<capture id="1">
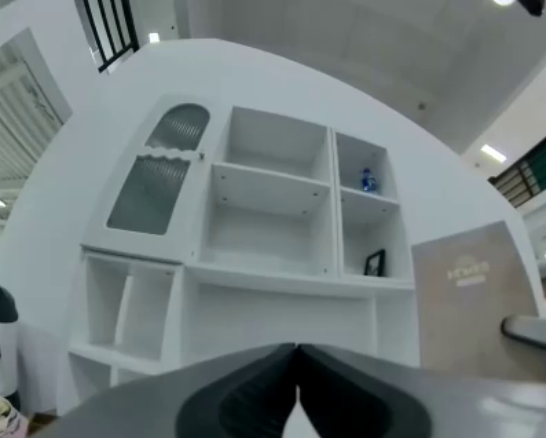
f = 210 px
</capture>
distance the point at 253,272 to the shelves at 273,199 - 349 millimetres
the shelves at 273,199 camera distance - 792 millimetres
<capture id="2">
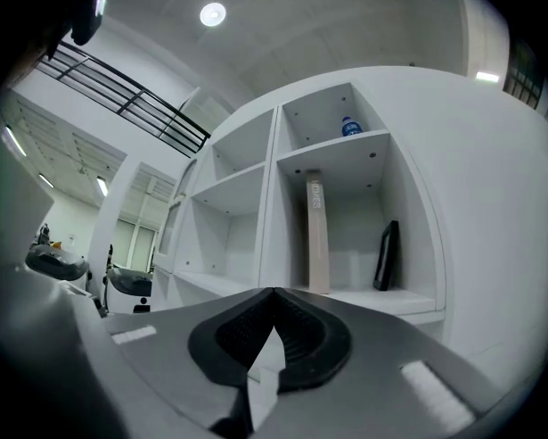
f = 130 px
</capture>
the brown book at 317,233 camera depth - 268 millimetres
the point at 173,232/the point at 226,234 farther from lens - The point at 226,234
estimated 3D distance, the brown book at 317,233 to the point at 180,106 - 3963 millimetres
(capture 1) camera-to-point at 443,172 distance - 1291 millimetres
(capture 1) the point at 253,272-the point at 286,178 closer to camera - The point at 253,272
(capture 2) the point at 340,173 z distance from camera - 332 millimetres
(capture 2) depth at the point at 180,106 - 2178 millimetres
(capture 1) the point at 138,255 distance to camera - 472 millimetres
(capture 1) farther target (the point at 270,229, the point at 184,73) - The point at 184,73
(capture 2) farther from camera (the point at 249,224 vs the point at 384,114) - The point at 249,224
